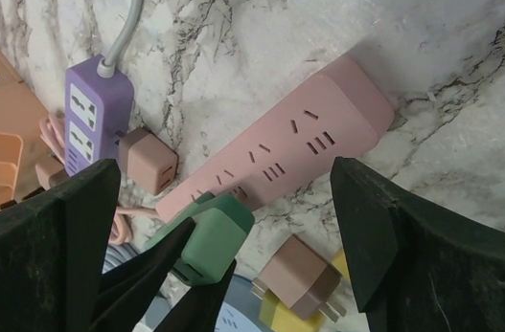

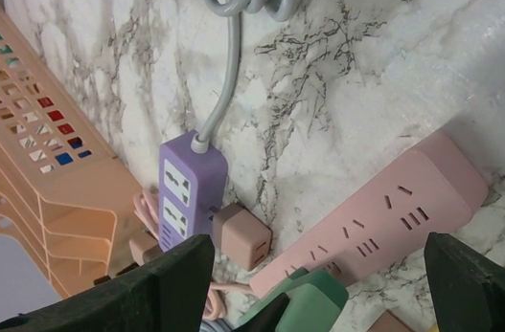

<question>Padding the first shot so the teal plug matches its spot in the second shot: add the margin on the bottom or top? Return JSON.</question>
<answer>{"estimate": "top"}</answer>
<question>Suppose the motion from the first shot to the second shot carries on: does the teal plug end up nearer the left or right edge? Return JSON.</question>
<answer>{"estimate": "right"}</answer>
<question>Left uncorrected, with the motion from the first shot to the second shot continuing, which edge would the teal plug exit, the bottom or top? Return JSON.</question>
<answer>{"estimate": "bottom"}</answer>
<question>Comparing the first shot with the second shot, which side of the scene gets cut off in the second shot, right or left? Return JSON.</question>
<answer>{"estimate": "right"}</answer>
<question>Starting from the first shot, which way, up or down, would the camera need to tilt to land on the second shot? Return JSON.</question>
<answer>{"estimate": "up"}</answer>
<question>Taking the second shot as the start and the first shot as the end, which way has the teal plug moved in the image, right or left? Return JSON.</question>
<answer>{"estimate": "left"}</answer>
